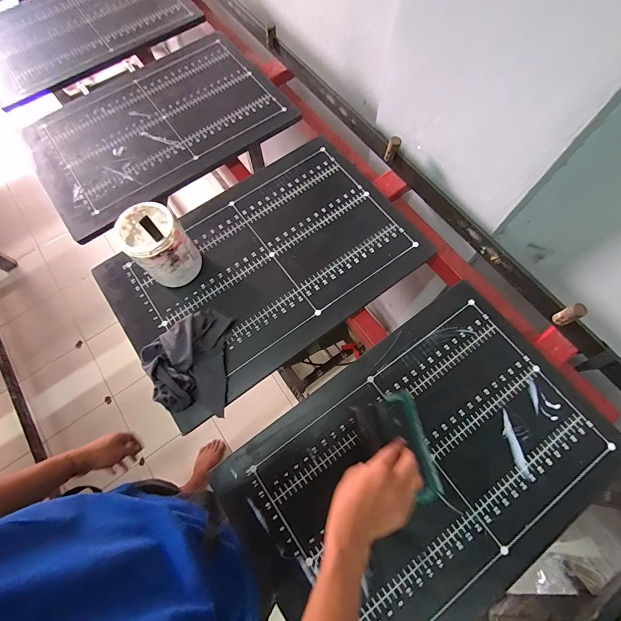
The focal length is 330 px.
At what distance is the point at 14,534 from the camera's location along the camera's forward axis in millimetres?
287

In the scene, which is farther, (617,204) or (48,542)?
(617,204)

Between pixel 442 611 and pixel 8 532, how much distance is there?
0.551 metres

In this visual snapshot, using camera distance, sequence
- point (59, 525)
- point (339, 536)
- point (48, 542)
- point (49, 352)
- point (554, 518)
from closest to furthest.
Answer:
1. point (48, 542)
2. point (59, 525)
3. point (339, 536)
4. point (554, 518)
5. point (49, 352)

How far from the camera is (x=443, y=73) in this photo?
607 mm

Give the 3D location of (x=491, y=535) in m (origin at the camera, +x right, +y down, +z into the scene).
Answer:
(0.283, 0.351, 0.509)

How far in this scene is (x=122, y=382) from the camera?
5.062 ft

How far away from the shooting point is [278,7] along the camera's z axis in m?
1.177

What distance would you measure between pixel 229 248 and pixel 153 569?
54.2 centimetres

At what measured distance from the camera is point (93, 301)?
5.701 feet

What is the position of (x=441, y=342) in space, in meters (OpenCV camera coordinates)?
(0.244, 0.060, 0.614)

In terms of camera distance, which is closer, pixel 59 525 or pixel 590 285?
pixel 59 525

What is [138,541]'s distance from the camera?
14.61 inches

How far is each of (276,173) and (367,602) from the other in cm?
82.0

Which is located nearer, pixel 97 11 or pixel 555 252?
pixel 555 252

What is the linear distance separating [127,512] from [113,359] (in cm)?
138.0

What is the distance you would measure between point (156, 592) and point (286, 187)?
712 mm

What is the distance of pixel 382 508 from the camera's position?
1.380ft

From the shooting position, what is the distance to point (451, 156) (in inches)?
26.52

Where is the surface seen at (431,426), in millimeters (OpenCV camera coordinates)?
(207, 199, 561)

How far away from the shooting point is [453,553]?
1.650 feet

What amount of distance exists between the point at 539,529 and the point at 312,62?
4.131ft

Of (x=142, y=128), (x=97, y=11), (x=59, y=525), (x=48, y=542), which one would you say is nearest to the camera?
(x=48, y=542)
